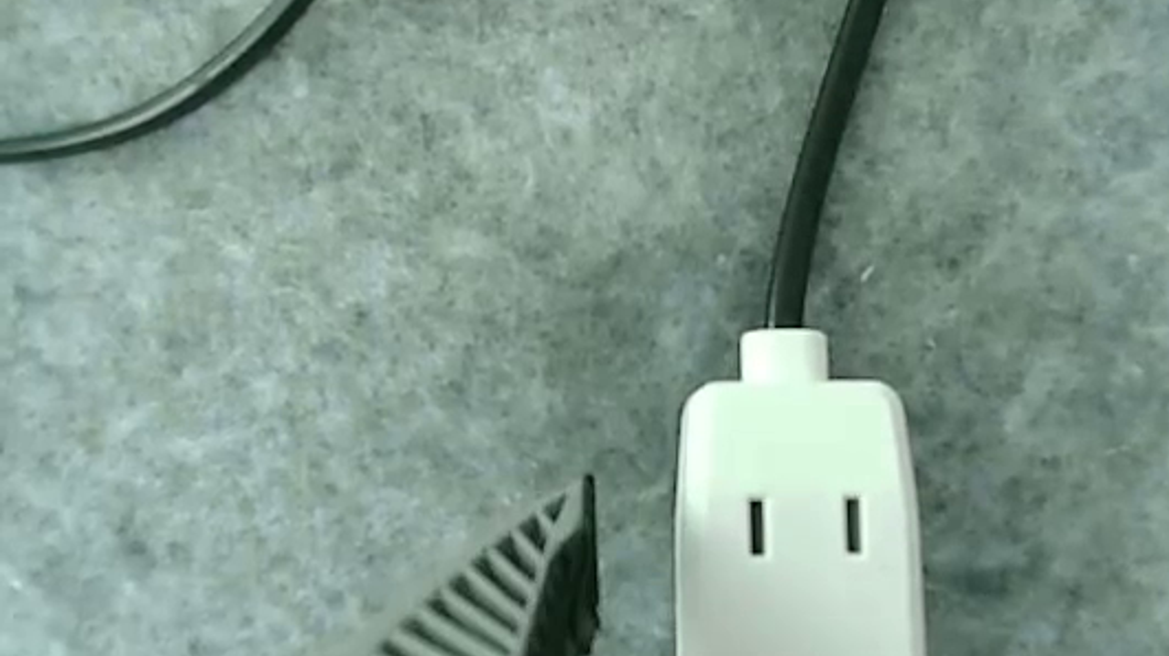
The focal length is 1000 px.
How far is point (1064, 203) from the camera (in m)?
0.130
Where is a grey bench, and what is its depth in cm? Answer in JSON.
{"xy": [1145, 137], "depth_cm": 12.9}
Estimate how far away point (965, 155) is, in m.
0.128
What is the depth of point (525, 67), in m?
0.124
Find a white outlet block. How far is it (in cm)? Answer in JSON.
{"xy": [798, 575], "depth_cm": 11.0}
